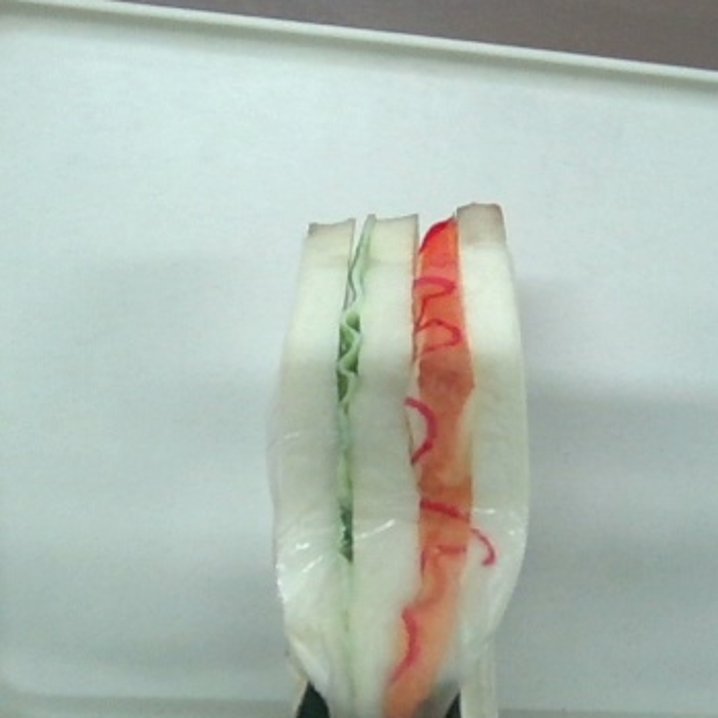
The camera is 0.289 metres above the work surface.
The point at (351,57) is 0.000 metres above the work surface.
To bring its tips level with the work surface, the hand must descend 0.142 metres.
